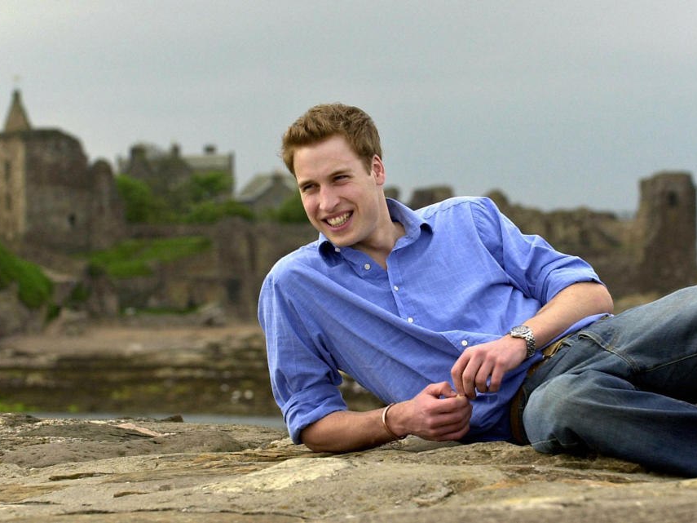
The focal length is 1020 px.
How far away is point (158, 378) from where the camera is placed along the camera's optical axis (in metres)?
29.8

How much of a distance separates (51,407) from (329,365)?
21946mm

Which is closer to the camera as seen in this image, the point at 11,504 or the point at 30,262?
the point at 11,504

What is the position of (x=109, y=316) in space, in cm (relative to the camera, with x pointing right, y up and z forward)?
(-1170, -268, 4986)

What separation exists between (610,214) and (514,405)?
53.7 meters

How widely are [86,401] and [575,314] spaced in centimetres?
2297

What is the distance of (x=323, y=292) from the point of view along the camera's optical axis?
3.86 m

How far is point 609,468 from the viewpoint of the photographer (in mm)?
3120

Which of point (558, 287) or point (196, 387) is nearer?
point (558, 287)

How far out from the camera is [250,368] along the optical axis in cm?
3242

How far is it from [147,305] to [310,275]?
51274 millimetres

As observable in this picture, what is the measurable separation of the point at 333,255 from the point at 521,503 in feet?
6.08

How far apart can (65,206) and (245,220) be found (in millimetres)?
10944

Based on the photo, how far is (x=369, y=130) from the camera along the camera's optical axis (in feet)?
12.6

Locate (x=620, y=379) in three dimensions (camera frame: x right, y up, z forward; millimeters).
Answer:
(869, -377, 3243)

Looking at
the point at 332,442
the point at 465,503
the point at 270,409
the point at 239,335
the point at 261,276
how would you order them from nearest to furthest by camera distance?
1. the point at 465,503
2. the point at 332,442
3. the point at 270,409
4. the point at 239,335
5. the point at 261,276

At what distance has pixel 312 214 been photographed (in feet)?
12.7

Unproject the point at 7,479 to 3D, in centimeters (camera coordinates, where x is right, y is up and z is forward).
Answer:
(-135, -86, 403)

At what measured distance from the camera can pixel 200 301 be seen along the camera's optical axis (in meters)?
55.2

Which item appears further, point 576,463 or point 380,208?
point 380,208

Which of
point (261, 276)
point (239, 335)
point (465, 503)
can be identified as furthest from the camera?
point (261, 276)

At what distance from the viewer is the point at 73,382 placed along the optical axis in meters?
28.9

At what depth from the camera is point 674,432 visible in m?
3.05
